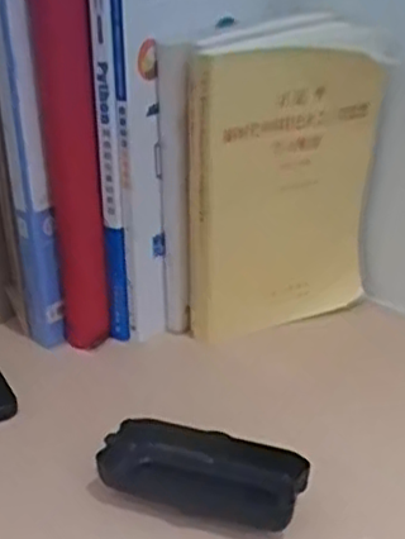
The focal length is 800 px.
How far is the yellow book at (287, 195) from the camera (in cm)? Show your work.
Edges: (287, 48), (287, 323)
True span ≈ 19.2 cm
Apparent span = 323 - 48 = 275 px
Distance = focal length * true span / apparent span = 800 * 19.2 / 275 = 55.9 cm
